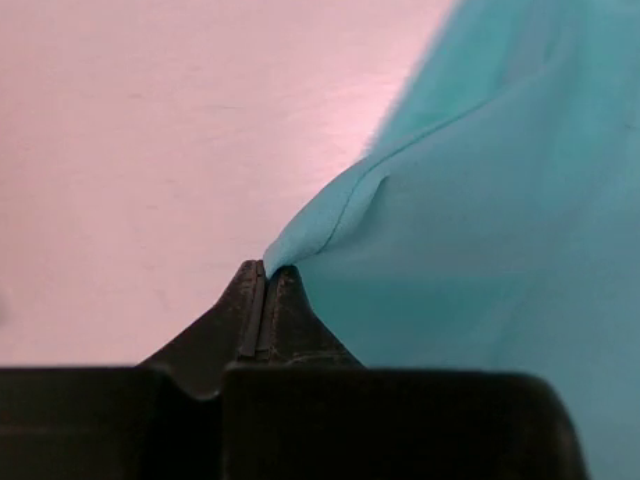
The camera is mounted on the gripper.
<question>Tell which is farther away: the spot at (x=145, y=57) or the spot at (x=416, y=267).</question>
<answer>The spot at (x=145, y=57)</answer>
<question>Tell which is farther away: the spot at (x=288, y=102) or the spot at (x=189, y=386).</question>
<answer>The spot at (x=288, y=102)</answer>
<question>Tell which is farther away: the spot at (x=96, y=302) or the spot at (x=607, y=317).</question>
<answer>The spot at (x=96, y=302)</answer>
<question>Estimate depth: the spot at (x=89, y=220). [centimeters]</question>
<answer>30.6 centimeters</answer>
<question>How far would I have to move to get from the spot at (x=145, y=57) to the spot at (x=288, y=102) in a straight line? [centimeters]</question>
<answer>8.7 centimeters</answer>
